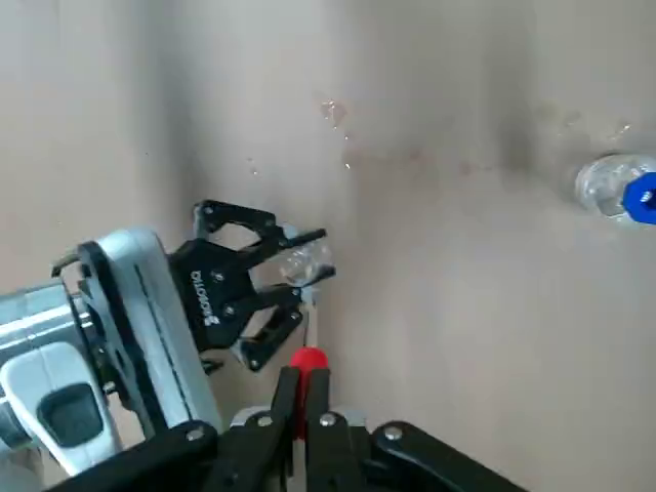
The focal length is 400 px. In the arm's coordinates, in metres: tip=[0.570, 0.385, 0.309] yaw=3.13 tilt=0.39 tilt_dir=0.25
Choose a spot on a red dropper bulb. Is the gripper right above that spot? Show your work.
Red dropper bulb: at (308, 359)
Where the gripper would land: (428, 240)
Error right in the picture: about 0.000 m
Error up in the picture: about 0.012 m (as if seen from straight overhead; perspective puts the point's pixel below the landing spot)
Picture right, in the arm's axes = (cos(yaw), sin(yaw)) = (cos(3.13), sin(3.13)) = (-1.000, 0.012)
Picture up, in the arm's axes = (-sin(yaw), cos(yaw)) = (-0.012, -1.000)
Move = error right * picture right + error up * picture up = 0.000 * (-1.000, 0.012) + 0.012 * (-0.012, -1.000) = (0.000, -0.012) m
Goal = tip + move = (0.570, 0.385) + (0.000, -0.012) = (0.570, 0.373) m
Distance to move = sqrt(0.000^2 + (-0.012)^2) = 0.012 m
Lined up (within 0.02 m)? 0.012 < 0.02, so yes
